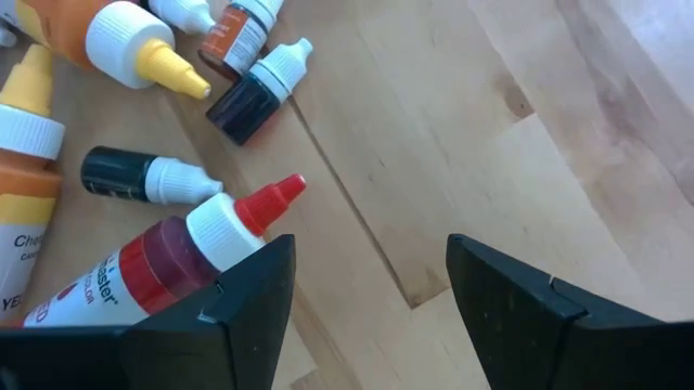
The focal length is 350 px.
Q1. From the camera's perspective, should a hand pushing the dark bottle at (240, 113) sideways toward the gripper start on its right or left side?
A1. left

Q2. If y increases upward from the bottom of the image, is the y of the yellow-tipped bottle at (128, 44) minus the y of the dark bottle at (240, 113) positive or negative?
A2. positive

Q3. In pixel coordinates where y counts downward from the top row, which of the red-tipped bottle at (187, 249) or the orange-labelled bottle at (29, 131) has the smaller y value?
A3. the orange-labelled bottle

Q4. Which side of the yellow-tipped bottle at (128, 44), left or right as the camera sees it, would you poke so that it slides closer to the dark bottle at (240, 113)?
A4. left

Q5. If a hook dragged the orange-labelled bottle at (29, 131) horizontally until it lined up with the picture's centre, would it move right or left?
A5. right

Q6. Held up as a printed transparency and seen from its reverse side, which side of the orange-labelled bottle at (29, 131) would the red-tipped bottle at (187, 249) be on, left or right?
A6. left

